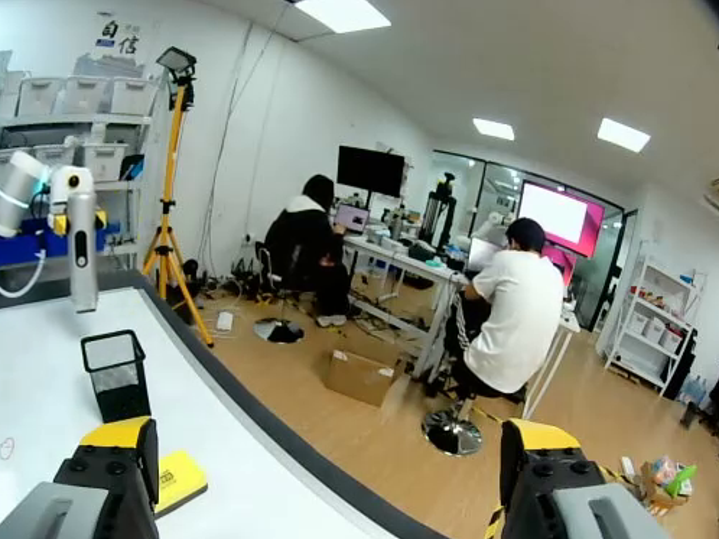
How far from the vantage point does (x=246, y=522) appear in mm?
207

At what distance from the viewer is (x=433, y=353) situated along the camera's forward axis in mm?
1930

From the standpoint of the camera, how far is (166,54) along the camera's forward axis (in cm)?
114.7

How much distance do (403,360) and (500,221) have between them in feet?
5.44

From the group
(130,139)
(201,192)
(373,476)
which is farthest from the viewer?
(201,192)

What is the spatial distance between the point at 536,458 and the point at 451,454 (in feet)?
5.24

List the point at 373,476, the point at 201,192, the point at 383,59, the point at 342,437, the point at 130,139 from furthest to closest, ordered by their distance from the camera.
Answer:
the point at 383,59
the point at 201,192
the point at 130,139
the point at 342,437
the point at 373,476

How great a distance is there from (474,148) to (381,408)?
5.18 m

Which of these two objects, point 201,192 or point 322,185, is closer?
point 322,185

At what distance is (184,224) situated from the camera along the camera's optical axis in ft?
7.62

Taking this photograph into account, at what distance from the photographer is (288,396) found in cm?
150.2

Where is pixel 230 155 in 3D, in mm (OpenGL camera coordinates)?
(-1171, 1086, -2513)

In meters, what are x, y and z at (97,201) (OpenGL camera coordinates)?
(-1.863, 0.546, -1.556)

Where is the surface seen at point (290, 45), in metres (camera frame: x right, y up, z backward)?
(-0.659, 2.447, -2.586)

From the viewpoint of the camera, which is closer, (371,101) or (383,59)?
(383,59)

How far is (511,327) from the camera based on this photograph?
111.2 centimetres

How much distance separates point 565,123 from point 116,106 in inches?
175.68

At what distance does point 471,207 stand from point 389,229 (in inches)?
142.60

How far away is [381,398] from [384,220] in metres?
1.71

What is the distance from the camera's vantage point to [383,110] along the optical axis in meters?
4.18

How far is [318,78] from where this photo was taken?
3.04m

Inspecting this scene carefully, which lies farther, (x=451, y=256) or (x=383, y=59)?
(x=383, y=59)

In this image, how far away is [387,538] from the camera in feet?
0.74
